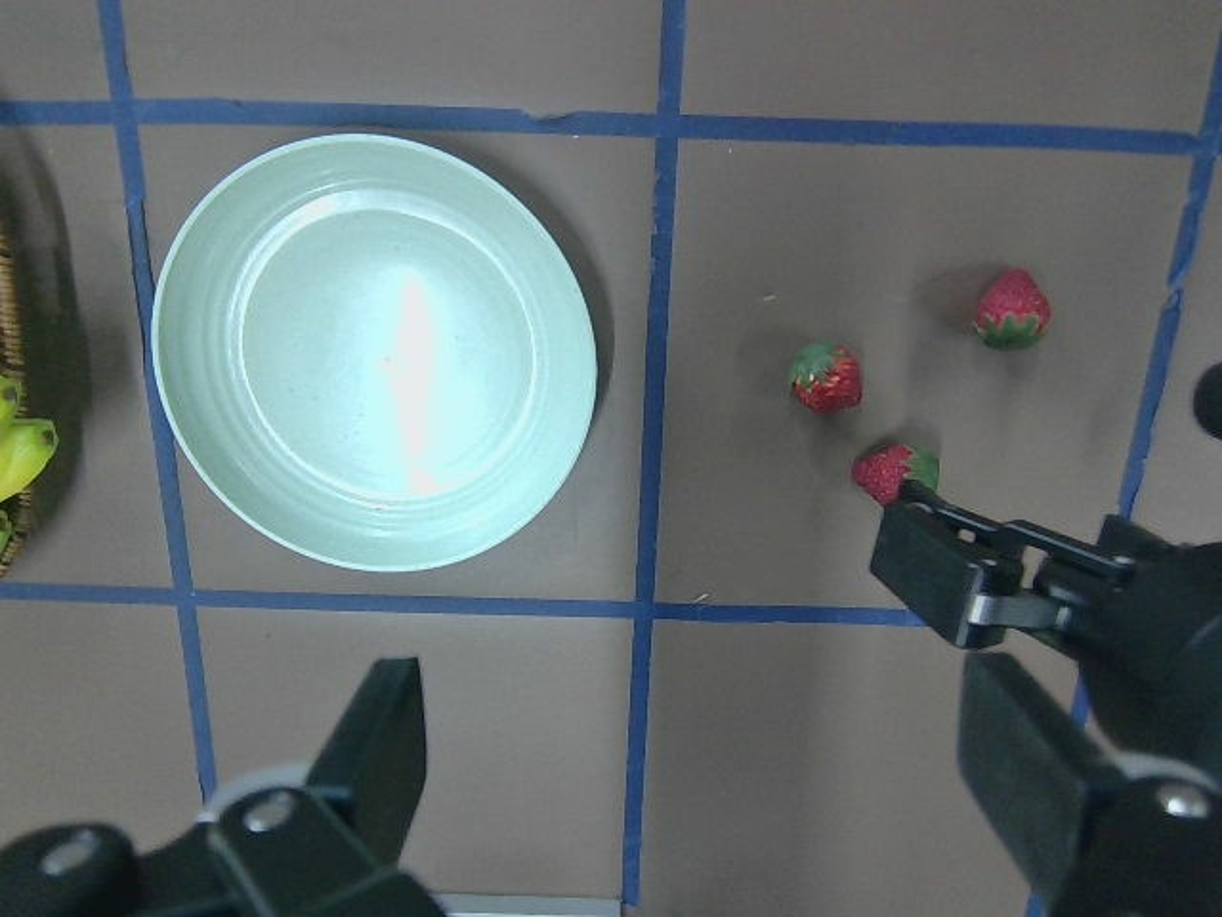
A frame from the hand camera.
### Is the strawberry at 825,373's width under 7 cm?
Yep

